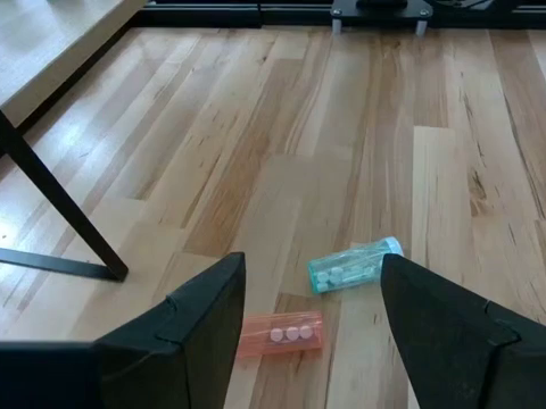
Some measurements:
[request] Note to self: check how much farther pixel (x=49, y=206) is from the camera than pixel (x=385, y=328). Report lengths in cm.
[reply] 10.4
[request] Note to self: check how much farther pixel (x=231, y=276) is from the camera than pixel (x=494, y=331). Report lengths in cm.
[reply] 2.5
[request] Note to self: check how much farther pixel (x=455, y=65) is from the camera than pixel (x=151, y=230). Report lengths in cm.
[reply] 10.3
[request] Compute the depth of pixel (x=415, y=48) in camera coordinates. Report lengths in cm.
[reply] 43.5
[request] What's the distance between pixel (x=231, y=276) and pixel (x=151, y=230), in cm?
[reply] 23.1
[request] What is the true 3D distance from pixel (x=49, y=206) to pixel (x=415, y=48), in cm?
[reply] 42.7
